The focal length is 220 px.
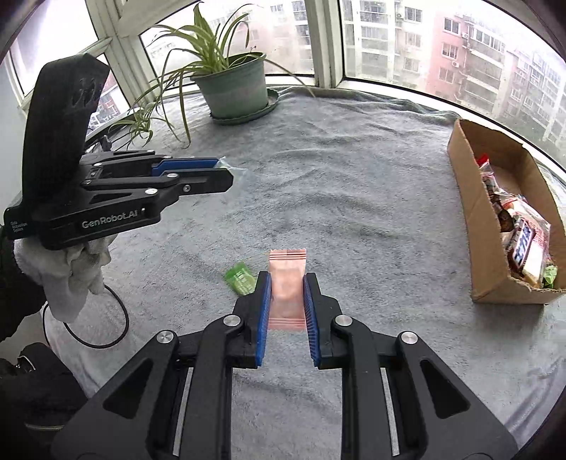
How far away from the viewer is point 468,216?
0.613ft

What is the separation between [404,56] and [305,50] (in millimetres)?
220

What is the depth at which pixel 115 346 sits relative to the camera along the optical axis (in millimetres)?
173

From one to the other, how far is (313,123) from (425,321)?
32.6cm

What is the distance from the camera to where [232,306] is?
19.3 cm

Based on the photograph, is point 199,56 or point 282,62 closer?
point 199,56

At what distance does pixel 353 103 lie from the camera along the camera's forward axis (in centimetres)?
35.8

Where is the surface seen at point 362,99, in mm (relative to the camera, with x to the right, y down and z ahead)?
(158, -254, 371)

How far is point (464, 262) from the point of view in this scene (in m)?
0.17

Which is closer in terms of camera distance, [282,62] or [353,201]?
[353,201]

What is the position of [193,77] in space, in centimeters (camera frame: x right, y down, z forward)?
(-16.4, -26.6, 30.4)

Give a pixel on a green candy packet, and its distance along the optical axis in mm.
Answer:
(241, 277), 204 mm

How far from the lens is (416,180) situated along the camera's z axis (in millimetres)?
241

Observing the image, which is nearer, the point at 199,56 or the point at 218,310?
the point at 218,310

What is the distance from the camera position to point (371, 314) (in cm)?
16.8

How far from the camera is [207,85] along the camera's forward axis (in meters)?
0.30

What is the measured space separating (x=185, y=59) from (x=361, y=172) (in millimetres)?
672

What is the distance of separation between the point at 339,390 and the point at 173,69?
90.6 centimetres

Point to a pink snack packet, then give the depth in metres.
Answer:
[287,283], 0.116 metres

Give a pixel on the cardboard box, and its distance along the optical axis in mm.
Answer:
(471, 198), 181 mm
